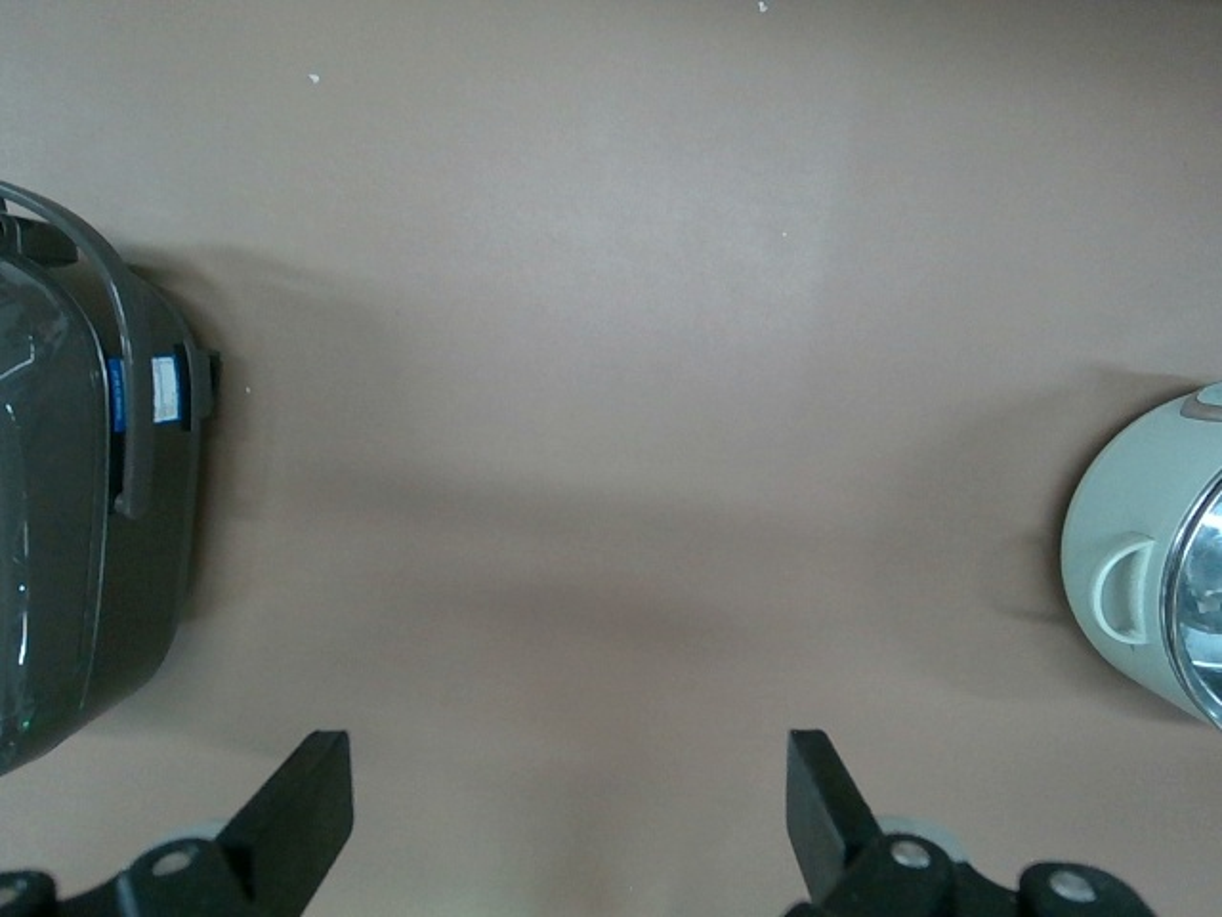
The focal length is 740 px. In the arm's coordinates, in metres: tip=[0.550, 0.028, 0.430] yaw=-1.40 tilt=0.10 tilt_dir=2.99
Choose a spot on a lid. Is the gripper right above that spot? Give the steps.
Lid: pixel (52, 386)
Spot straight below the gripper: (622, 443)
Error right in the image ≈ -0.330 m
Error up in the image ≈ 0.065 m
Image right, in the arm's axes = (cos(yaw), sin(yaw)) = (cos(-1.40), sin(-1.40)) = (0.170, -0.985)
Image up, in the arm's axes = (-sin(yaw), cos(yaw)) = (0.985, 0.170)
Move = error right × image right + error up × image up = -0.330 × (0.170, -0.985) + 0.065 × (0.985, 0.170) = (0.008, 0.336) m
Goal = tip + move = (0.550, 0.028) + (0.008, 0.336) = (0.558, 0.364) m
Length of the move = √(0.008² + 0.336²) = 0.336 m
Lined up (within 0.02 m)? 0.336 ≥ 0.02, so no
